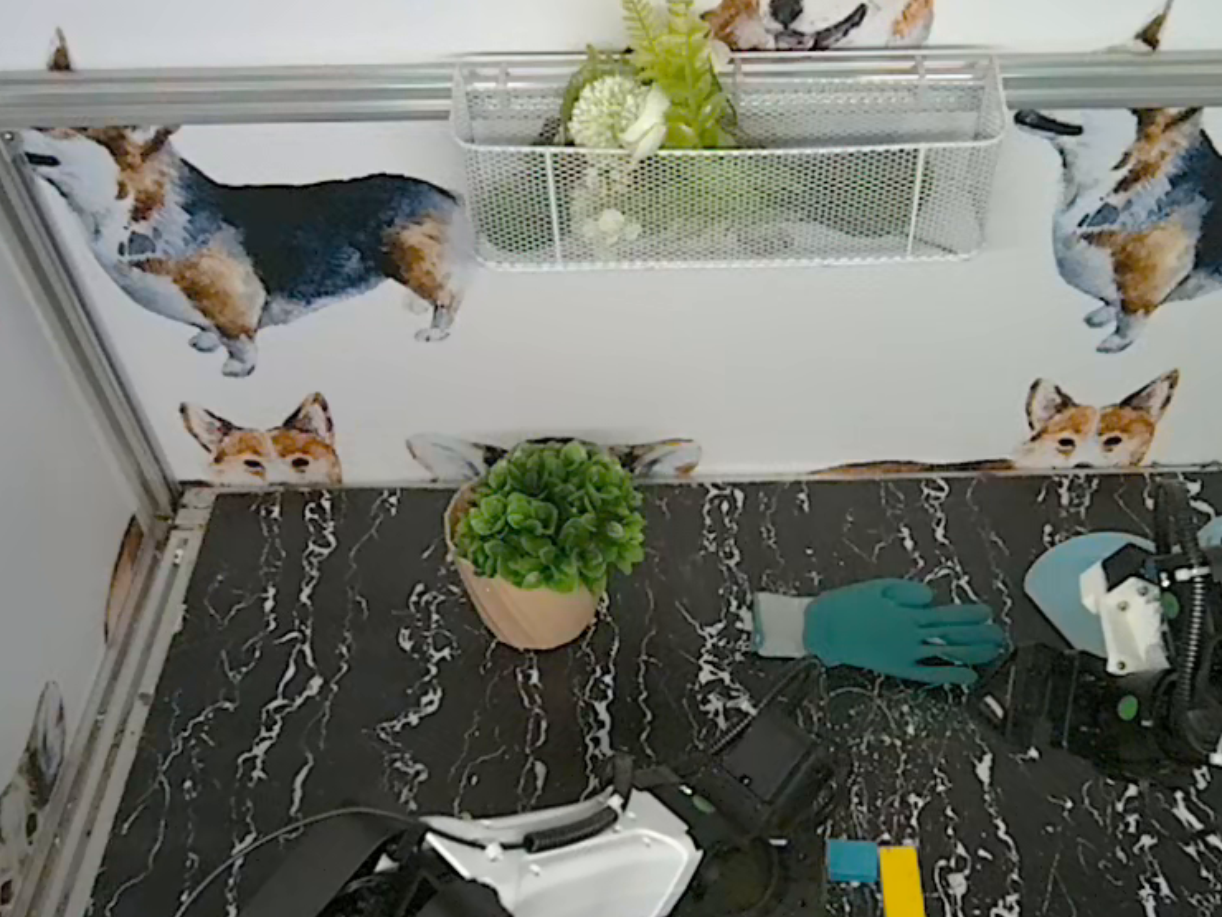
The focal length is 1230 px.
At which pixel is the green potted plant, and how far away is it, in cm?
(537, 532), 97.7 cm
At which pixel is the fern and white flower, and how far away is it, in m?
(649, 119), 0.831 m
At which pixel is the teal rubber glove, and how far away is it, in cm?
(902, 625), 111.4 cm
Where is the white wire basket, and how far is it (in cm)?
(833, 157), 86.0 cm
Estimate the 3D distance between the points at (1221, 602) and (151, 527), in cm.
103.0
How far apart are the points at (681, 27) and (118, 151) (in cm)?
48.9
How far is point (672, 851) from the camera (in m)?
0.652
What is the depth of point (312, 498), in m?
1.239
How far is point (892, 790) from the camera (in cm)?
101.8
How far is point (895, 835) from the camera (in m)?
0.986
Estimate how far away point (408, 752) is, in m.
1.042
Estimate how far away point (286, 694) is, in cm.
108.3
